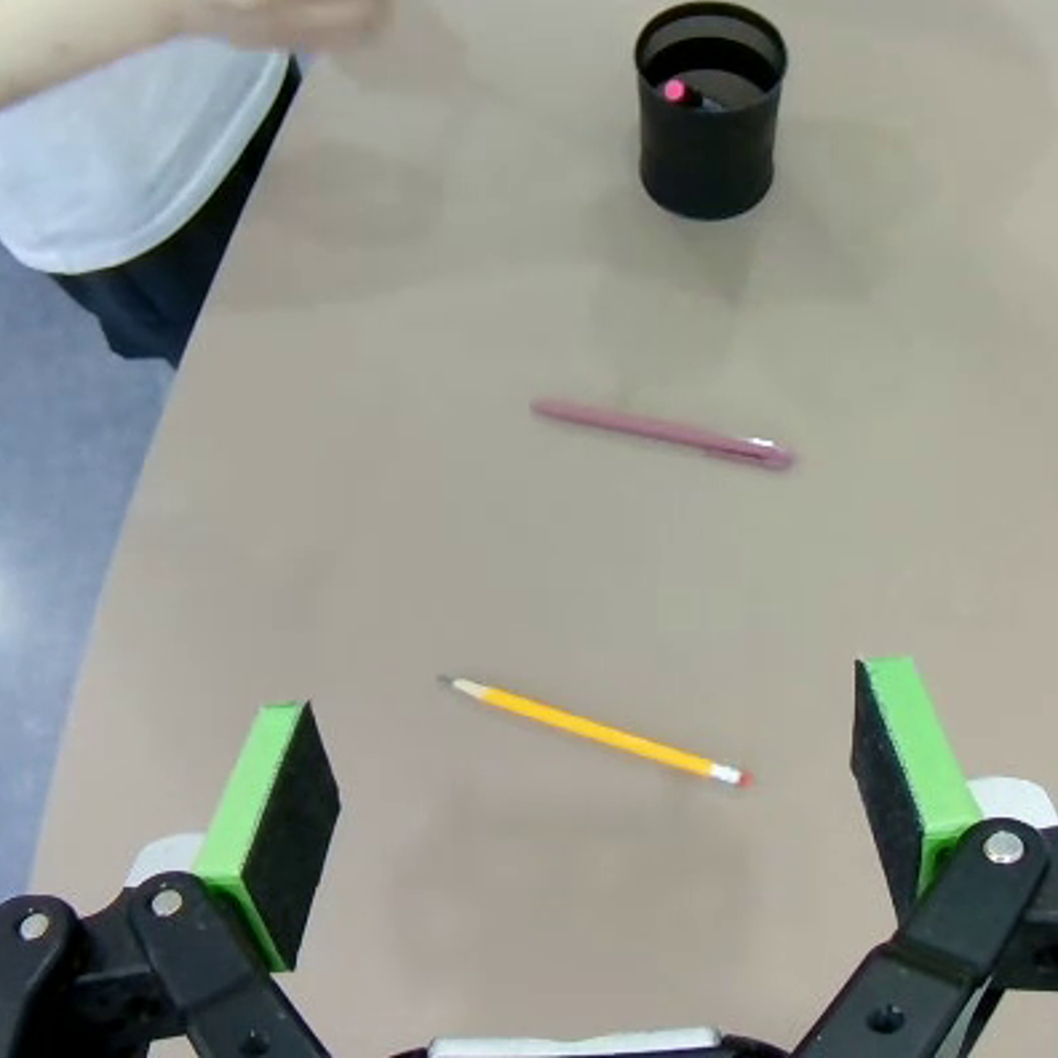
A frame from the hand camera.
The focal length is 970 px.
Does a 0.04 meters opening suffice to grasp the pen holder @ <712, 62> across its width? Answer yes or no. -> no
